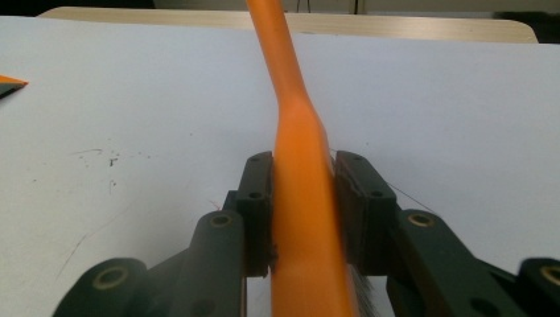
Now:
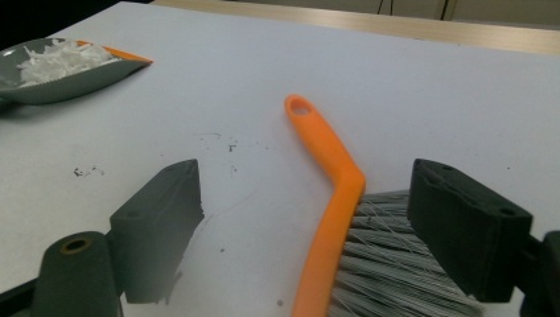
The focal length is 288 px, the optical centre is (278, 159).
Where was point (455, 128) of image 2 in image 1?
[327, 113]
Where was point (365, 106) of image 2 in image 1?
[248, 102]
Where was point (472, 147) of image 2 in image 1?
[340, 128]
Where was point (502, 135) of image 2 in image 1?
[366, 114]
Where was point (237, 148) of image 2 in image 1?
[118, 161]
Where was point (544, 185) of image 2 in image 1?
[395, 154]
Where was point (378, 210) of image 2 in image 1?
hidden
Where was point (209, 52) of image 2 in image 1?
[97, 64]
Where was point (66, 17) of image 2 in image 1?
out of view
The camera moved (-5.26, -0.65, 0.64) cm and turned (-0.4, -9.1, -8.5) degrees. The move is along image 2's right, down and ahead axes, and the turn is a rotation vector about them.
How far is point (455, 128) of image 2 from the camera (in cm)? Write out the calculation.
In image 1: (327, 113)
Lens distortion: small
Without the rotation = (327, 113) rotated by (0.4, 9.1, 8.5) degrees = (383, 121)
Parallax in x = 383 - 455 = -72 px
Pixels from centre = 383 - 278 = 105 px
Depth = (focal length * move right - pixels from centre * move ahead) / parallax = (288 * (-5.26) - 105 * 0.64) / (-72) = (-1514.88 - 67.2) / (-72) = -1582.08 / (-72) = 22.0 cm
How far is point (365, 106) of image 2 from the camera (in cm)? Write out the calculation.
In image 1: (248, 102)
Lens distortion: small
Without the rotation = (248, 102) rotated by (0.4, 9.1, 8.5) degrees = (303, 100)
Parallax in x = 303 - 365 = -62 px
Pixels from centre = 303 - 278 = 25 px
Depth = (focal length * move right - pixels from centre * move ahead) / parallax = (288 * (-5.26) - 25 * 0.64) / (-62) = (-1514.88 - 16) / (-62) = -1530.88 / (-62) = 24.7 cm
